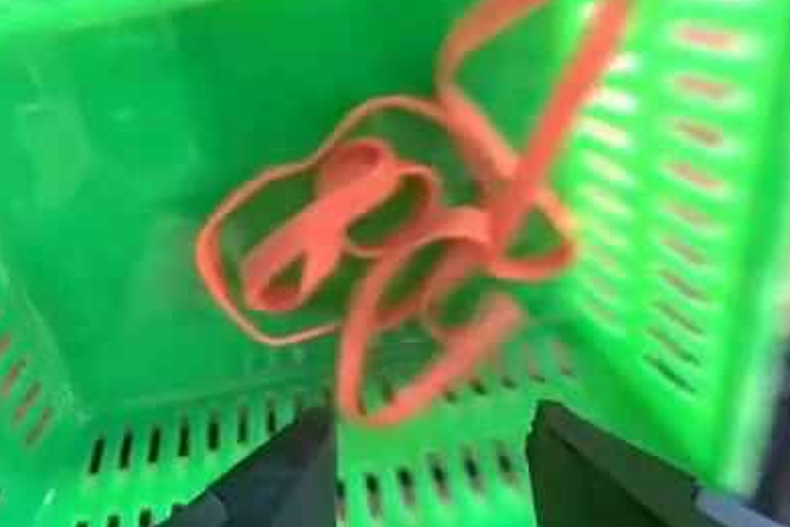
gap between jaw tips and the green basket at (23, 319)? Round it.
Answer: 9 centimetres
